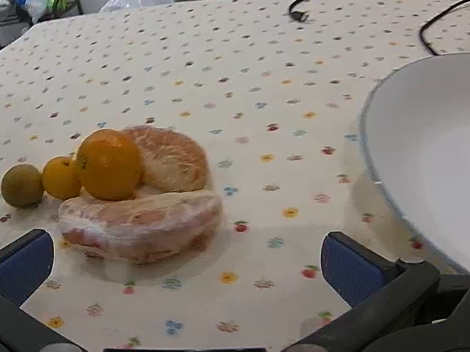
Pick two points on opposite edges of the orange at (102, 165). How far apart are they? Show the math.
Real size ≈ 3.7 cm
Edges: (76, 165), (142, 165)
Size in pixels = 142 - 76 = 66 px
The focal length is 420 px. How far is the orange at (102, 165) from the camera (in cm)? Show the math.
Distance from the camera = focal length * real size / size in pixels = 420 * 3.7 / 66 = 23.5 cm
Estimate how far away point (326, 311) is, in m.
0.156
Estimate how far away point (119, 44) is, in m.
0.451
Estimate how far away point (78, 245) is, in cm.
20.1
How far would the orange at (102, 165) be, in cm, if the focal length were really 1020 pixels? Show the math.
Distance from the camera = focal length * real size / size in pixels = 1020 * 3.7 / 66 = 57.2 cm
